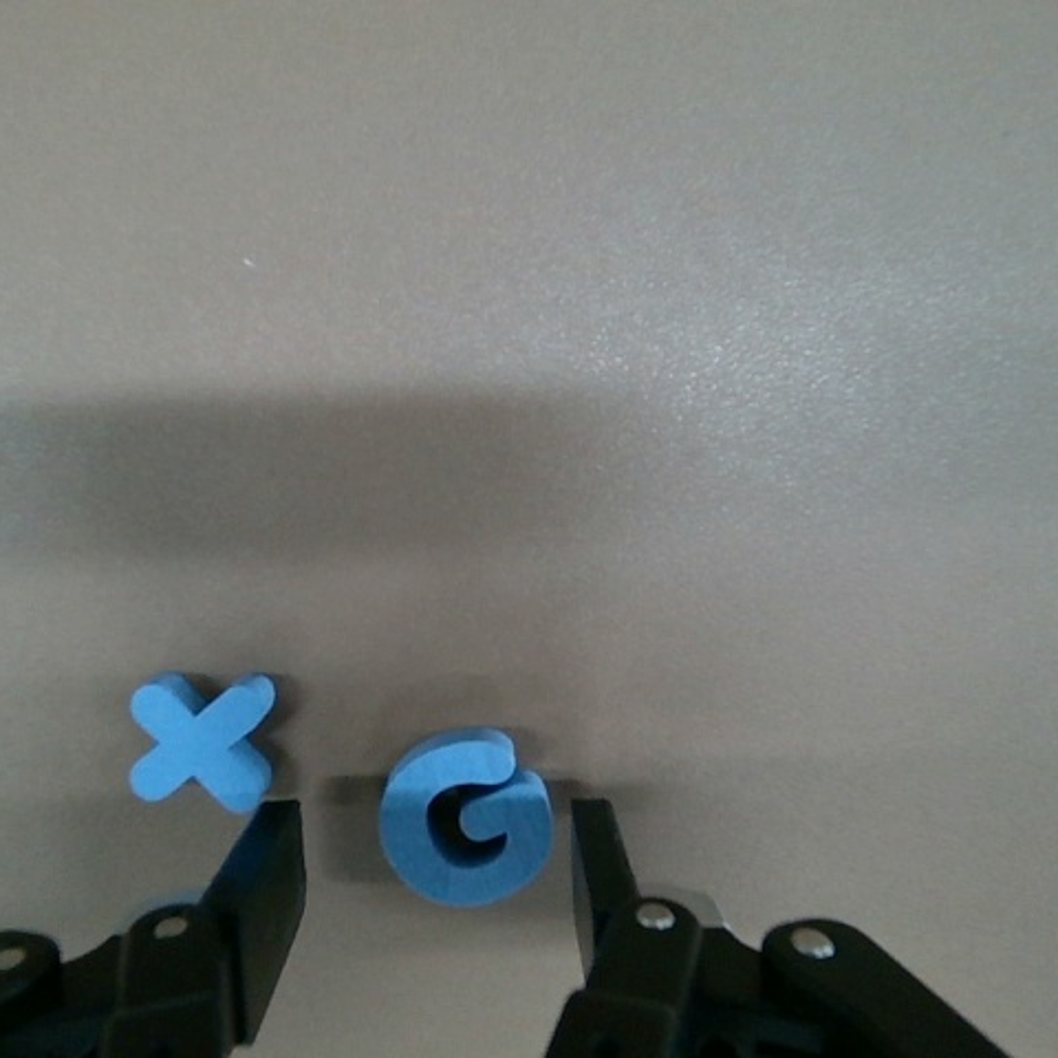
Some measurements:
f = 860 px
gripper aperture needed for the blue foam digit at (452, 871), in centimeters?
3.1cm.
